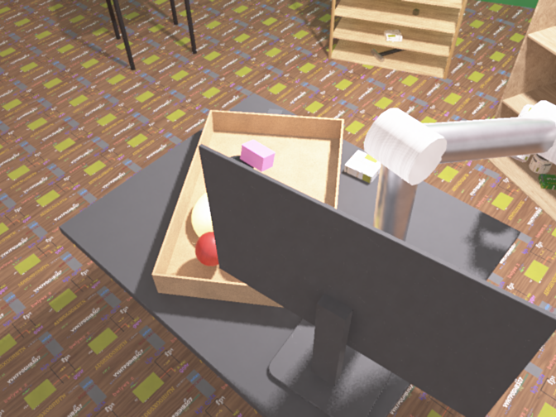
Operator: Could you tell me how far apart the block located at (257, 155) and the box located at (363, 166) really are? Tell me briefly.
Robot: roughly 1.0 ft
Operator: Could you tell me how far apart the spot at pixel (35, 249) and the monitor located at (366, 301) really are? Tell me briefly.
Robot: roughly 5.7 ft
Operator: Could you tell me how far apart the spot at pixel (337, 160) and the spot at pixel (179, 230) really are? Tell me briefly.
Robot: roughly 1.6 ft
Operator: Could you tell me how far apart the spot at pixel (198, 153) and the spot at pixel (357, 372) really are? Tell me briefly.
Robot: roughly 2.4 ft
